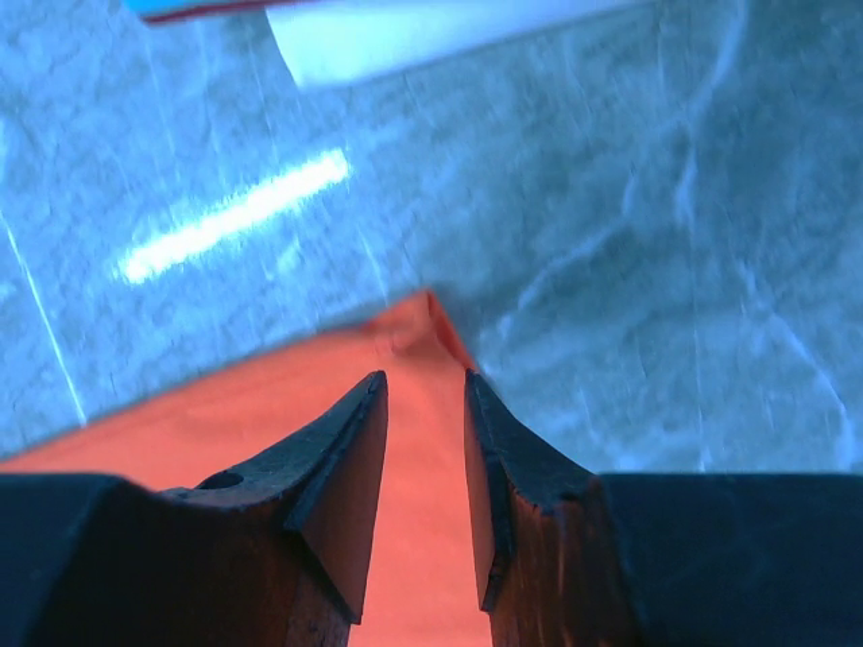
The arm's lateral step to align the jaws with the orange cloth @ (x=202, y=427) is 8 centimetres to the left.
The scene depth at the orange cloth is 20 centimetres.
